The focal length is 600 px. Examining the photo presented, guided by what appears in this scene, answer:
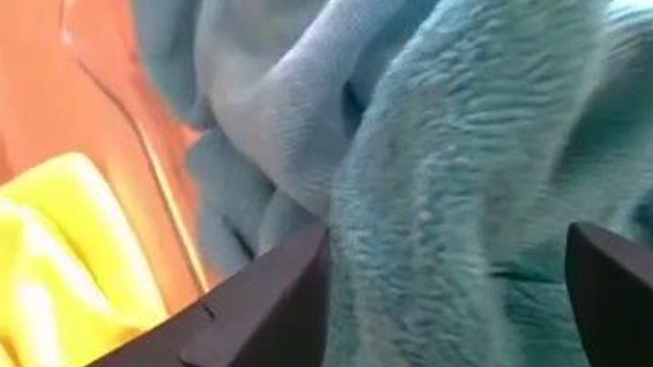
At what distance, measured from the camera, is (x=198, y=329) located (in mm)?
70

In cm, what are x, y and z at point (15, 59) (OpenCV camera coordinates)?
(-18.9, -7.6, 38.6)

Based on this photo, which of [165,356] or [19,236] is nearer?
[165,356]

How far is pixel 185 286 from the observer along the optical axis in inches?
11.69

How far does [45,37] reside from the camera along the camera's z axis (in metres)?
0.38

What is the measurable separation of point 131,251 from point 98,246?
18mm

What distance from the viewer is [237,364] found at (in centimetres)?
6.4

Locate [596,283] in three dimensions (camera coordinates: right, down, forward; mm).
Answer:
(42, 15, 89)

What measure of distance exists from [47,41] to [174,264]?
17.6 cm

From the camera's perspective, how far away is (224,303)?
3.02 inches

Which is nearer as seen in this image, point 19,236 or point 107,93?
point 19,236

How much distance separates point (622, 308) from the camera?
8.1 cm

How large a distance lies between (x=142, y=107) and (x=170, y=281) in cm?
9.8

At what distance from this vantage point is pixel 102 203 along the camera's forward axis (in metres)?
0.32

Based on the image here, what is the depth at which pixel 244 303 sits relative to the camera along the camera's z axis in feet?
0.25

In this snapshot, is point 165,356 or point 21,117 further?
point 21,117

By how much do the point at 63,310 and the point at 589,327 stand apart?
0.25 metres
